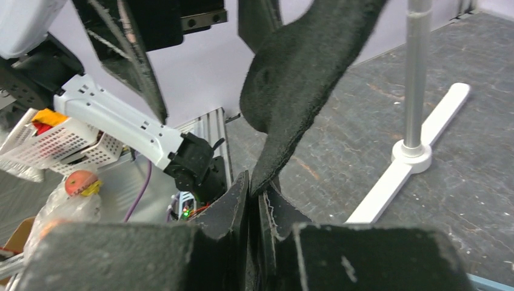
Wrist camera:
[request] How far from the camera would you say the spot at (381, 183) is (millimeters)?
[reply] 416
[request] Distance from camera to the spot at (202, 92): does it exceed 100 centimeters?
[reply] No.
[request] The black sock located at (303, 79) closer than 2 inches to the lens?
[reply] No.
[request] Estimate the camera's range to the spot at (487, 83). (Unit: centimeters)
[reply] 49.0
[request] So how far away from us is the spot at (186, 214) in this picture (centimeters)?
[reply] 54.3
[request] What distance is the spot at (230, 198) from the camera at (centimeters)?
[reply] 10.1
